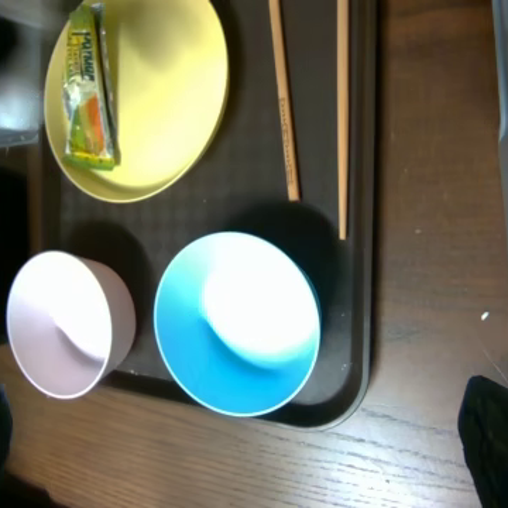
Q1. The blue bowl @ (x=237, y=325) stays put; if you carried the white bowl @ (x=68, y=325) there, would you move it right or left across the image?
A1. Right

Q2. To drag the green-and-yellow wrapper across to the white bowl @ (x=68, y=325), does it go up or down in the image?
A2. Down

Q3. If the green-and-yellow wrapper were picked up and set down at the blue bowl @ (x=237, y=325), which way would it have moved across the image: left or right?
A3. Right

Q4. To head to the green-and-yellow wrapper, should the blue bowl @ (x=237, y=325) move down or up in the image?
A4. Up

